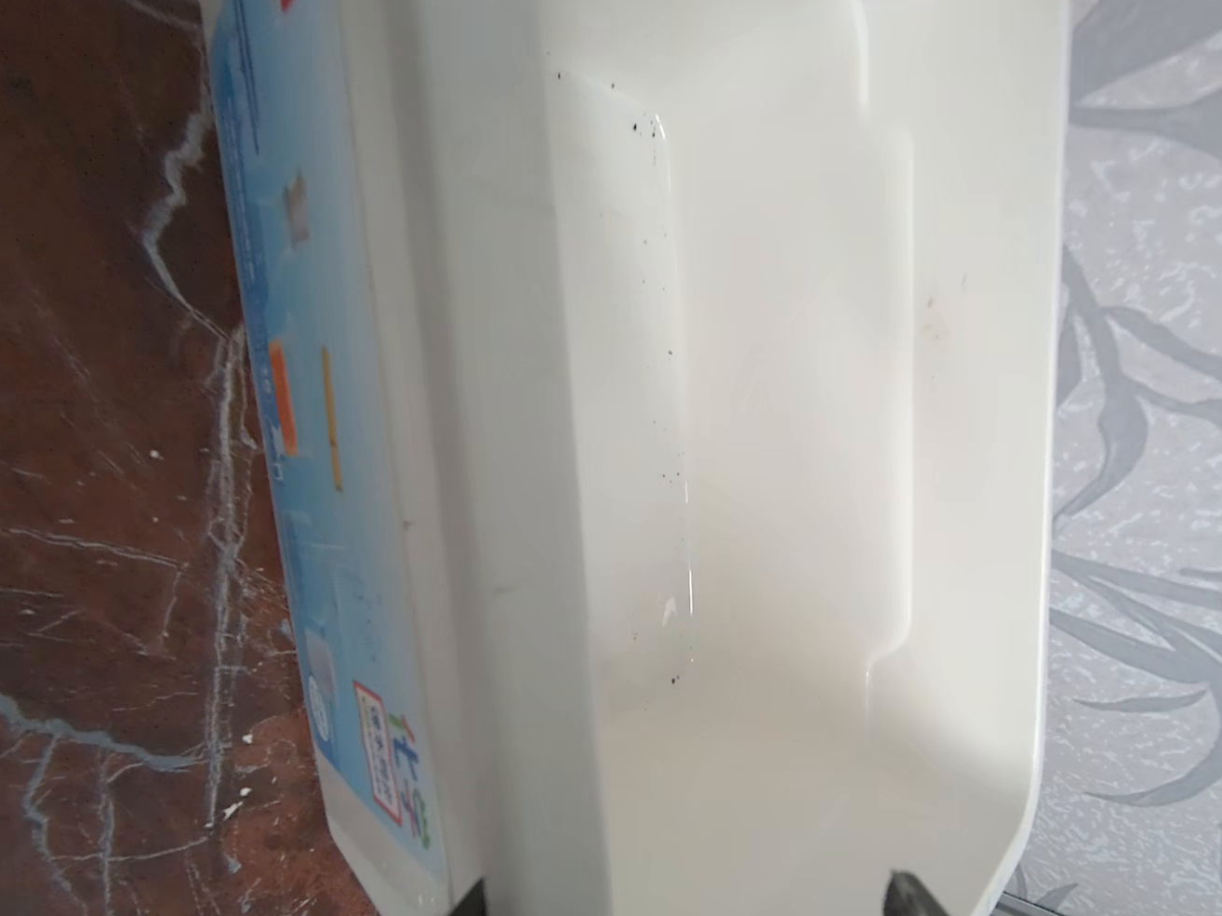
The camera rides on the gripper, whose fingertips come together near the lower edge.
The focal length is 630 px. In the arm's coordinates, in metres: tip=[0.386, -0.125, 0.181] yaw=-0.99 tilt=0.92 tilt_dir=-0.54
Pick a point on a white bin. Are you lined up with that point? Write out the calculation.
White bin: pixel (672, 261)
Spot straight below the gripper: (323, 703)
Error right in the picture ~ 0.161 m
Error up in the picture ~ 0.154 m
Picture right, in the arm's axes = (cos(yaw), sin(yaw)) = (cos(-0.99), sin(-0.99)) = (0.549, -0.836)
Picture up, in the arm's axes = (-sin(yaw), cos(yaw)) = (0.836, 0.549)
Move = error right * picture right + error up * picture up = 0.161 * (0.549, -0.836) + 0.154 * (0.836, 0.549) = (0.217, -0.050) m
Goal = tip + move = (0.386, -0.125) + (0.217, -0.050) = (0.603, -0.175) m
Length of the move = sqrt(0.217**2 + (-0.050)**2) = 0.223 m
Lined up (within 0.02 m)? 0.223 >= 0.02, so no
